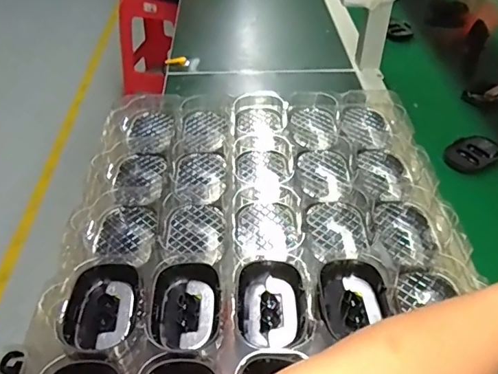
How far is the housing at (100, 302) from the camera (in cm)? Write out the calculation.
Edge pixels: (100, 264), (100, 350)
Physical size: about 7.6 cm
Size in pixels = 350 - 264 = 86 px
Focal length: about 480 px
Distance = focal length * physical size / size in pixels = 480 * 7.6 / 86 = 42.4 cm
